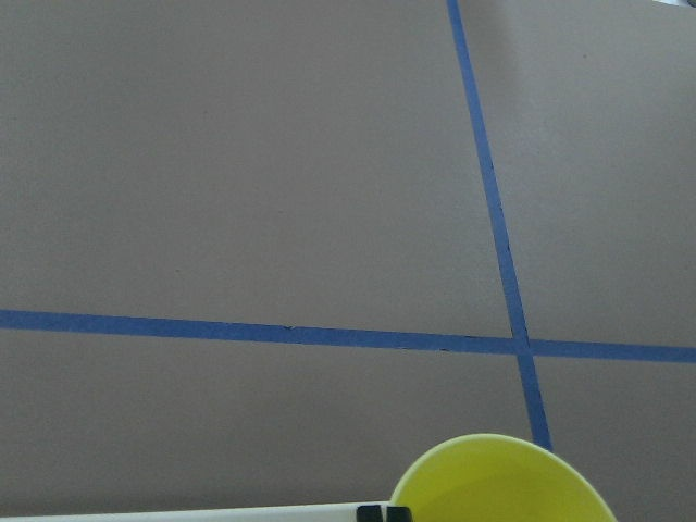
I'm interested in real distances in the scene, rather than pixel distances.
Distance (pixel (593, 246), pixel (32, 237))	34 centimetres
pixel (372, 219) range from camera	32 centimetres
pixel (210, 168) distance from lens	31 centimetres
pixel (313, 26) to pixel (210, 168) dist	17 centimetres
depth at pixel (32, 237)	27 centimetres
nearest pick (pixel (313, 26), pixel (593, 246))	Pixel (593, 246)
